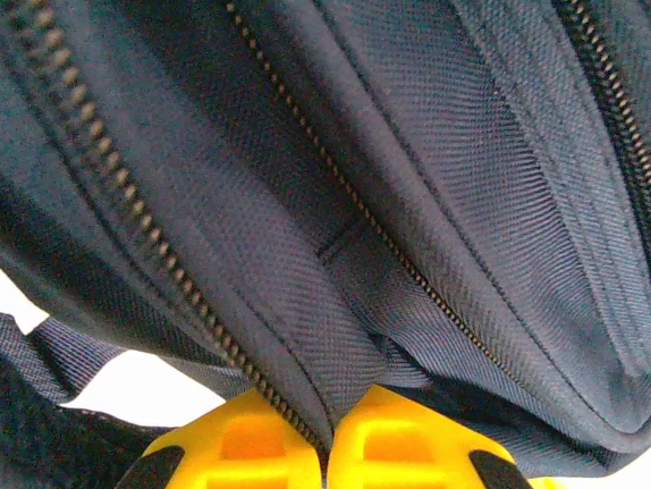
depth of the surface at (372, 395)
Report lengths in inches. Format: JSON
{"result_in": 3.2}
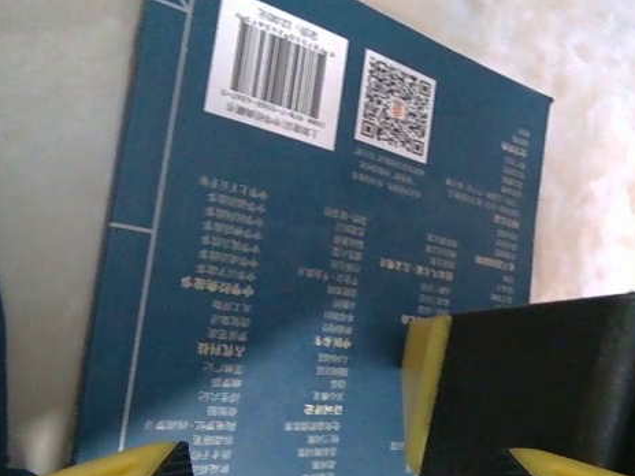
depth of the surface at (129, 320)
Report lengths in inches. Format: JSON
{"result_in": 4.6}
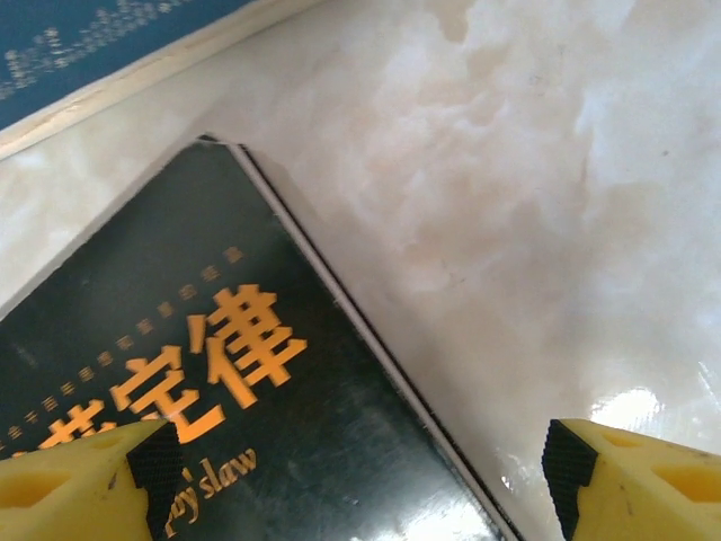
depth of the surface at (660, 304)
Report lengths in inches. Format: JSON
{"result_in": 4.2}
